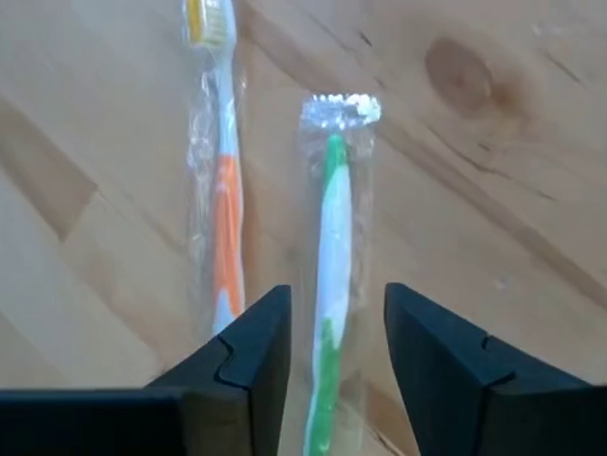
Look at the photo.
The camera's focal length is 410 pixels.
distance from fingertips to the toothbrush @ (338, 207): 4.1cm
